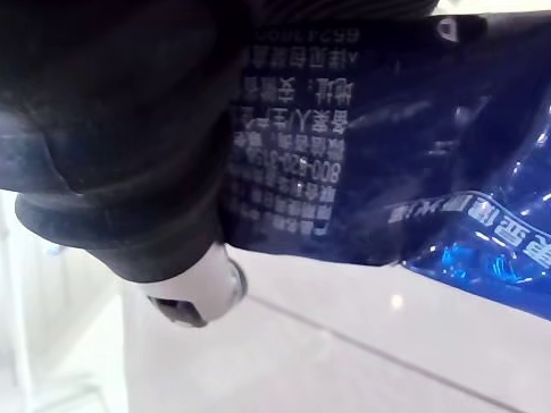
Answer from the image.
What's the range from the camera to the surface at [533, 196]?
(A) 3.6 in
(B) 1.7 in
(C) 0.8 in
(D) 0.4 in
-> A
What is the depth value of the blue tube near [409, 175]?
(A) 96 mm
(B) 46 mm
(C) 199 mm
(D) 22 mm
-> A
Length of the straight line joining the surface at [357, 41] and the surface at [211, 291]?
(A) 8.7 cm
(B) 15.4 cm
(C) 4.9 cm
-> A
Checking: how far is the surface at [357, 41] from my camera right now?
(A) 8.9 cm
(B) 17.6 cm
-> A
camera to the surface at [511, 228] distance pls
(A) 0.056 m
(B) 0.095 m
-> B
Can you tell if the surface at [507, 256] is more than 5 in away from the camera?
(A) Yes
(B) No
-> B
